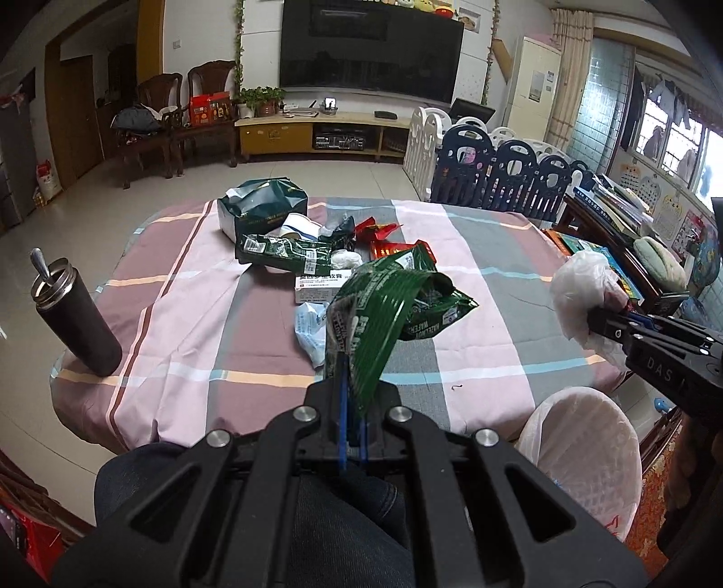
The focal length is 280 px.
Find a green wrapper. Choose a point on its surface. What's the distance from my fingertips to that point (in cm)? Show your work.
Where the fingertips would meet: pixel (349, 363), depth ≈ 13.1 cm
Green wrapper: pixel (305, 258), depth ≈ 39.3 cm
Ahead = object depth − fingertip depth = 39.3 − 13.1 = 26.2 cm
Right of the fingertips ≈ -6.4 cm
Down from the fingertips ≈ -8.1 cm
Straight-line distance = √(ahead² + right² + down²) = √(26.2² + (-6.4)² + (-8.1)²) = 28.2 cm
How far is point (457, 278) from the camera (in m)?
0.45
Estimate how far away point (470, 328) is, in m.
0.38
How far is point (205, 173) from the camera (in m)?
2.02
